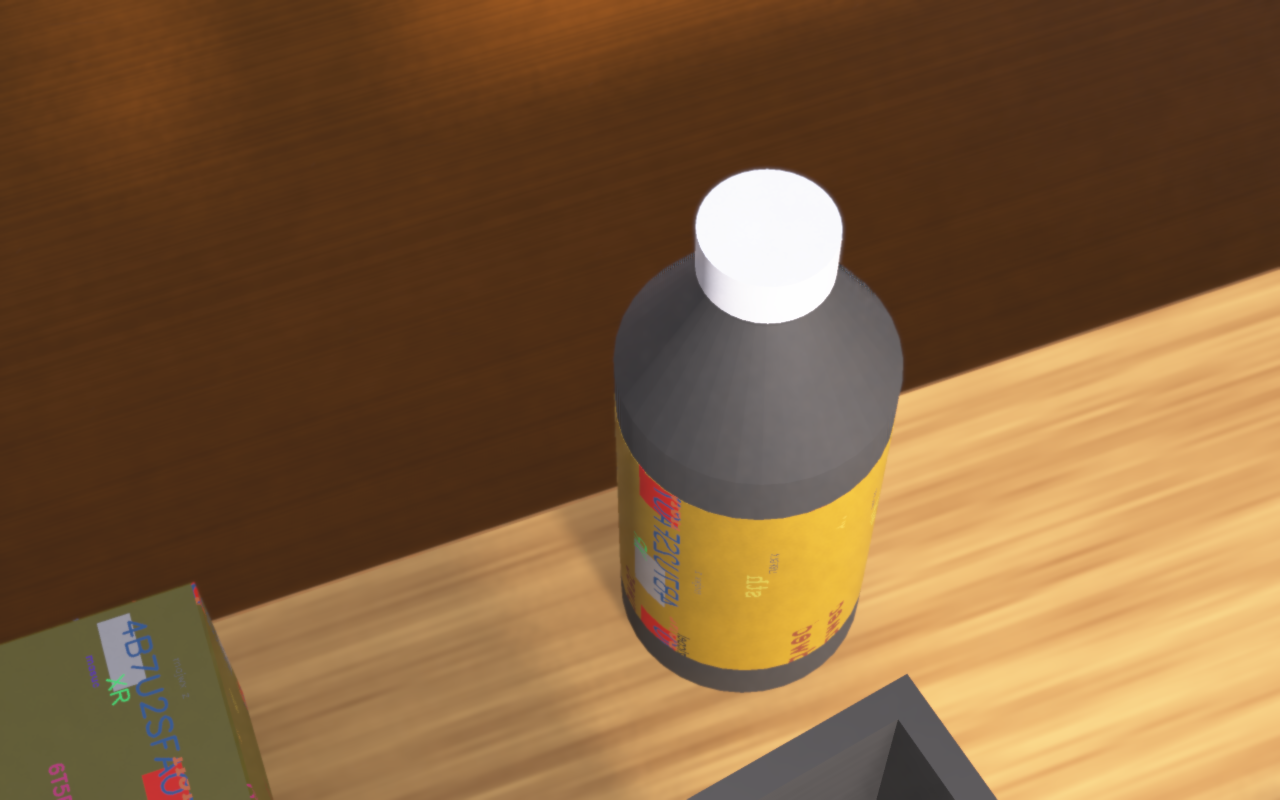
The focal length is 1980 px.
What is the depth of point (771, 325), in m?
0.41
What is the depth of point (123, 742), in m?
0.45
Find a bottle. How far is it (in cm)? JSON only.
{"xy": [752, 439], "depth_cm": 42.7}
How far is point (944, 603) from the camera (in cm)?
54.2
